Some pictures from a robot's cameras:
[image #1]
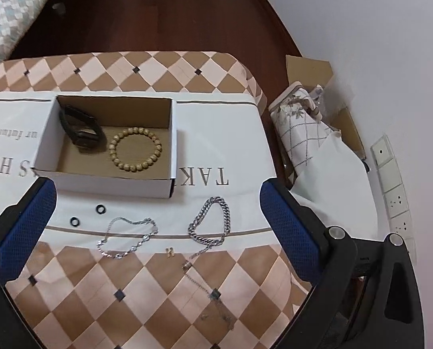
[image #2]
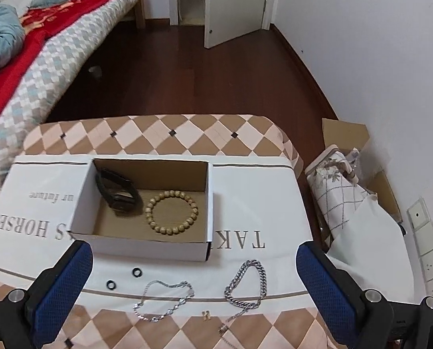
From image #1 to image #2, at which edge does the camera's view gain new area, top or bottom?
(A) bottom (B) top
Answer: B
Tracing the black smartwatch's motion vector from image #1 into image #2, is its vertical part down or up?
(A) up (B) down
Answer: B
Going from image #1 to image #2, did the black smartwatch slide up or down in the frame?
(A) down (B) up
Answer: A
